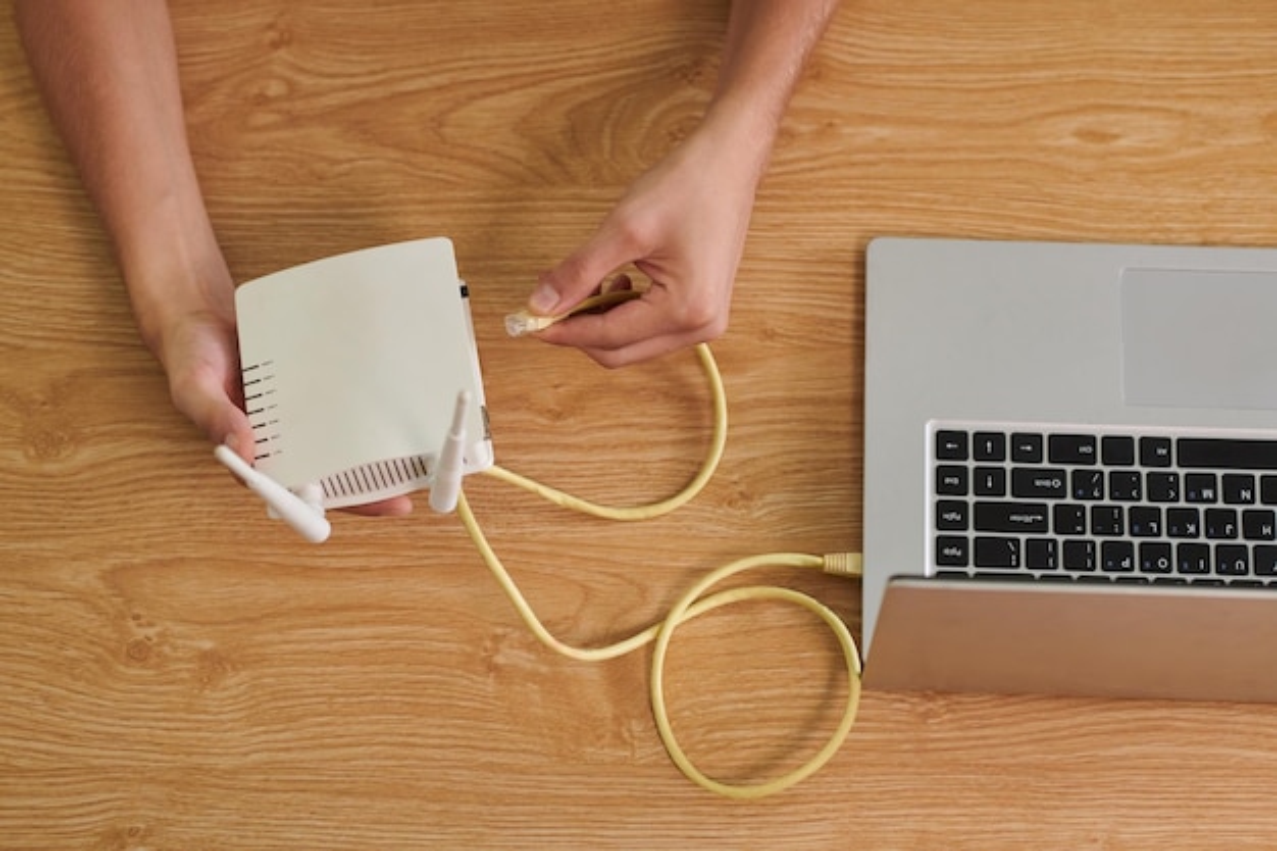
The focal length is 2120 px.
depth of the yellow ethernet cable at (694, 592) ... 1012 millimetres
